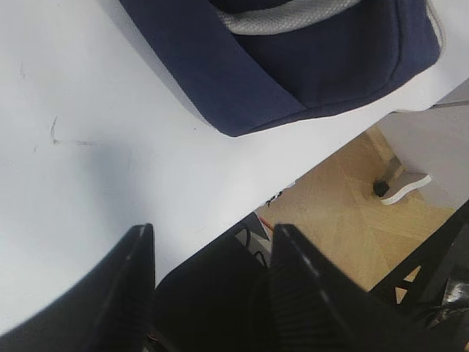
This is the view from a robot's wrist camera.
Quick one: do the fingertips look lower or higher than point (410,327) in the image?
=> In the image, the fingertips appear higher than point (410,327).
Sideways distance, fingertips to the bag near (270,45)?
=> 1.3 inches right, more or less.
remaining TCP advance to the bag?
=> Around 4.9 inches to go.
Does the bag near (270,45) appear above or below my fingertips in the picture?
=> The bag near (270,45) appears above the fingertips in the picture.
